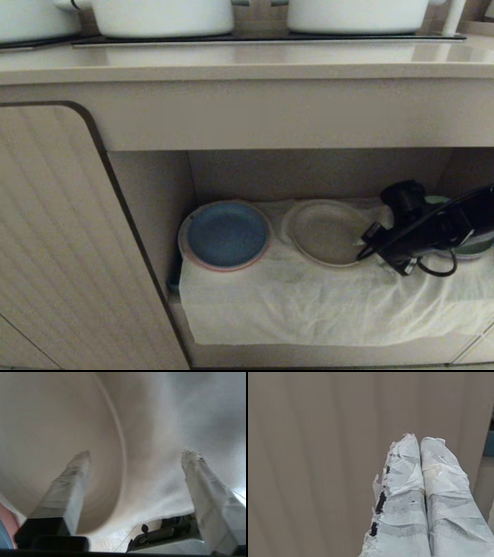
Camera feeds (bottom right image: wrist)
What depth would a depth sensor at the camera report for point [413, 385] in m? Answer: approximately 0.350 m
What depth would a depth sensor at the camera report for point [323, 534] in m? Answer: approximately 0.524 m
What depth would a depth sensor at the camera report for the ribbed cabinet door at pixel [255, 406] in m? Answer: approximately 0.379 m
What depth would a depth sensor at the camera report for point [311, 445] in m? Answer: approximately 0.409 m
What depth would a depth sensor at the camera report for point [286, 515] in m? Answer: approximately 0.499 m
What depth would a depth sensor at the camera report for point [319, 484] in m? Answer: approximately 0.453 m
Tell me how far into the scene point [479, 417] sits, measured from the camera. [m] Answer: approximately 0.373 m
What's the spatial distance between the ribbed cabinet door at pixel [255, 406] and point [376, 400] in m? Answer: approximately 0.126 m
